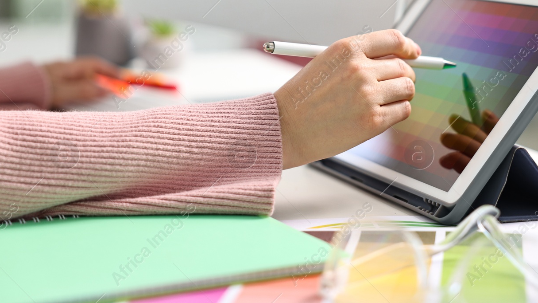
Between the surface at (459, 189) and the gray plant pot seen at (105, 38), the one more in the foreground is the surface at (459, 189).
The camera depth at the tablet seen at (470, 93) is 713 millimetres.
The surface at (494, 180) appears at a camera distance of 676 millimetres.
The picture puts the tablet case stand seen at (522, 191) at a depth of 700 millimetres.
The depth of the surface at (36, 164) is 651 millimetres.
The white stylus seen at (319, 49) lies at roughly 722 millimetres from the camera.
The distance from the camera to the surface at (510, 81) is 690 millimetres.
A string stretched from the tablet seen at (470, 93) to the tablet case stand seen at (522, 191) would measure 85 millimetres.
